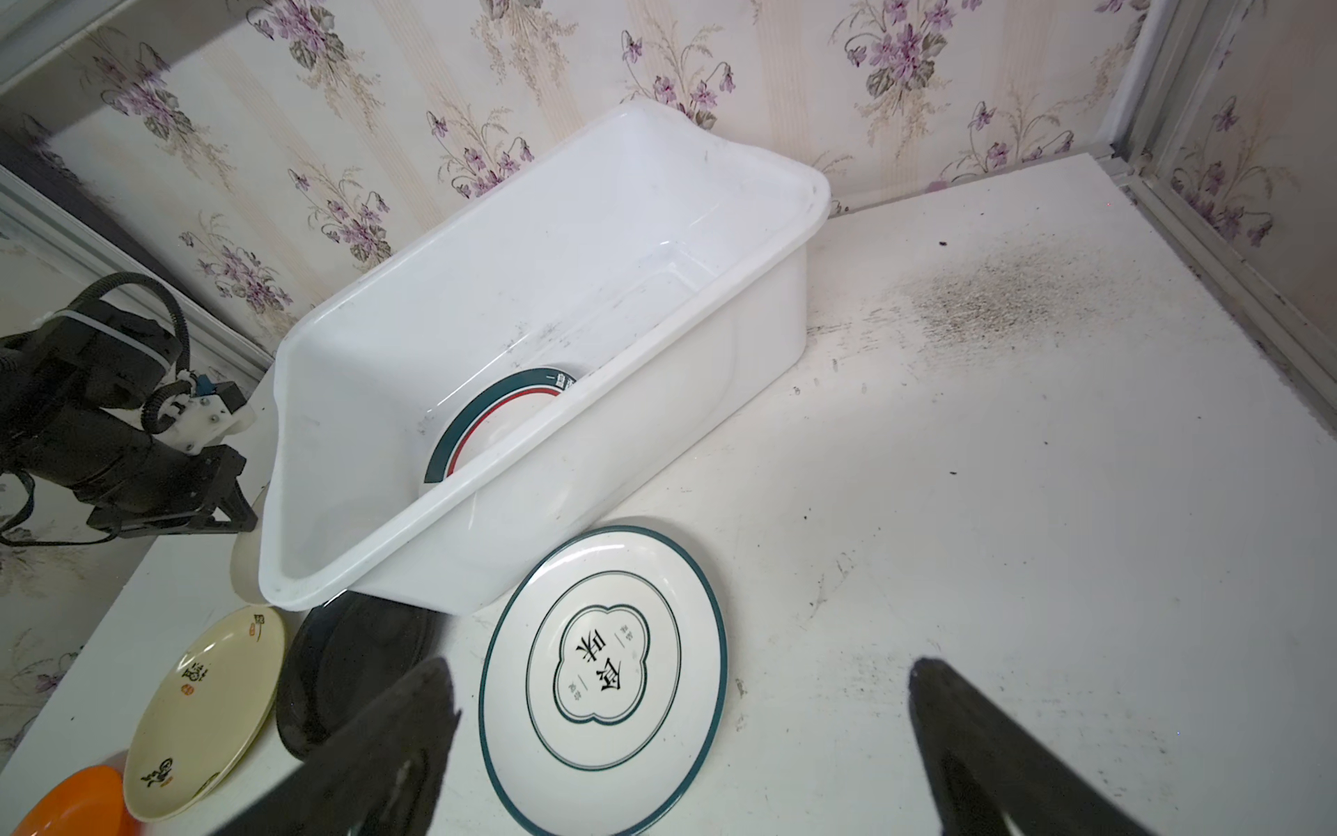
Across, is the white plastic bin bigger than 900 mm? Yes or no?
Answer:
No.
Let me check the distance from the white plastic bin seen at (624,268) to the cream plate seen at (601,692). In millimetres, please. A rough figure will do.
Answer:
418 mm.
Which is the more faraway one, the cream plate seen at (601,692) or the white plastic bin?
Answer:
The white plastic bin.
